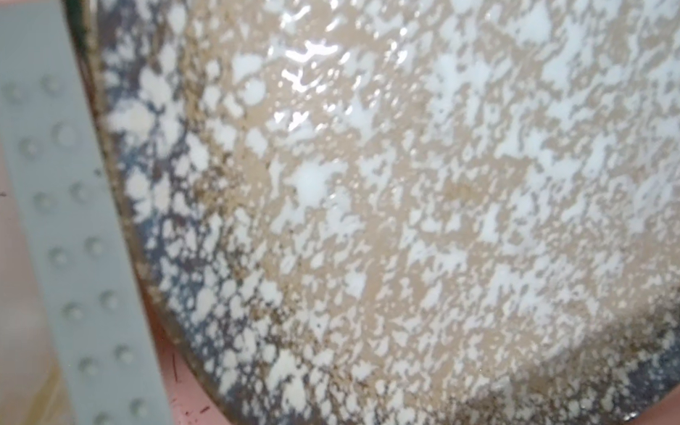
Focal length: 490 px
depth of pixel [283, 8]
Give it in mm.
87
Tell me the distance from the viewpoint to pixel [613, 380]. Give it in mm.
184
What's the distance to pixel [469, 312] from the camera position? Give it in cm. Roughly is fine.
14
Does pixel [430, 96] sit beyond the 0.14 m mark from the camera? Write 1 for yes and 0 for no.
0
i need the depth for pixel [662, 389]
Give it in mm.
191
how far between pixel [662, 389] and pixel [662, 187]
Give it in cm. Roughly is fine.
7
